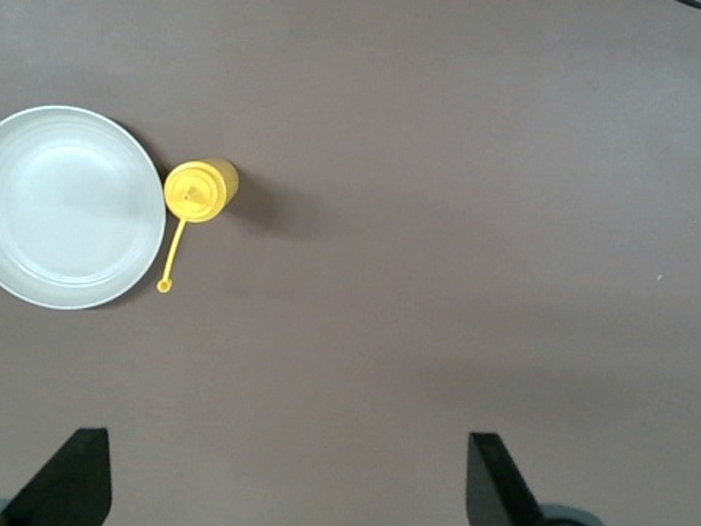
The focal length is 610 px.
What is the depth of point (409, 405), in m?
0.646
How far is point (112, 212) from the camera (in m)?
0.606
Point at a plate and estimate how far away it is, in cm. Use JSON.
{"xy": [62, 201], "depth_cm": 60.4}
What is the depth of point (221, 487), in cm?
65.4
